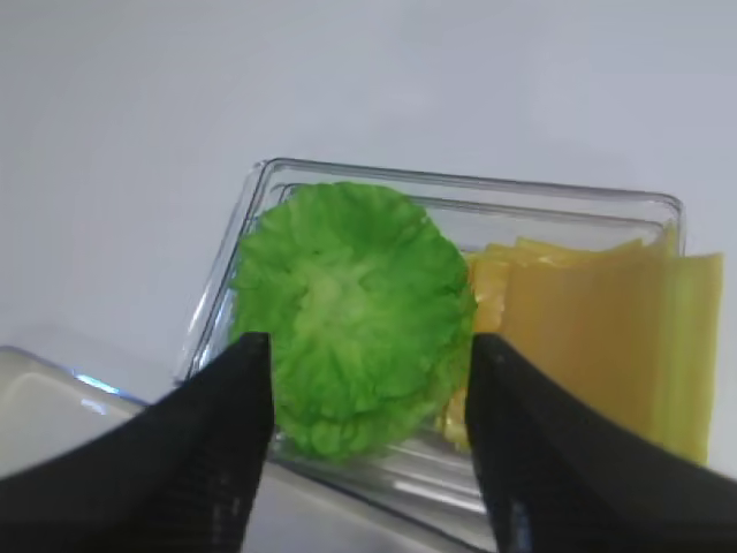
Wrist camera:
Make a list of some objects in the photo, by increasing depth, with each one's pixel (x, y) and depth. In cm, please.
1. green lettuce: [366, 309]; 27.2 cm
2. clear plastic container: [473, 213]; 31.8 cm
3. clear plastic container: [47, 409]; 33.8 cm

